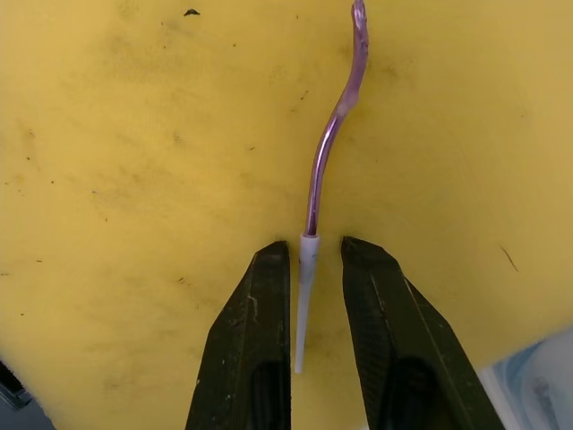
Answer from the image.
Q1. The loose candle at [327, 146] is how far from pixel [241, 118] in m?
A1. 0.022 meters or so.

Q2. Say the depth of the loose candle at [327, 146]. Measure in m.
A2. That's 0.087 meters.

Q3. What depth would a depth sensor at the camera report for the yellow mat at [135, 133] in m?
A3. It's about 0.086 meters away.

Q4. Can you see whether pixel [235, 356] or pixel [330, 161] is farther from the camera?
A4. Pixel [330, 161], by depth.

Q5. How far from the camera would you say pixel [67, 47] is in m?
A5. Approximately 0.080 meters.

Q6. I want to know how far pixel [241, 118] is from the camera. Measure in m.
A6. About 0.086 meters.

Q7. depth from camera for pixel [192, 64]
Measure in m.
A7. 0.082 meters, roughly.

Q8. Work out how far pixel [481, 71] is from the camera's viewpoint. Measure in m.
A8. I'd estimate 0.085 meters.

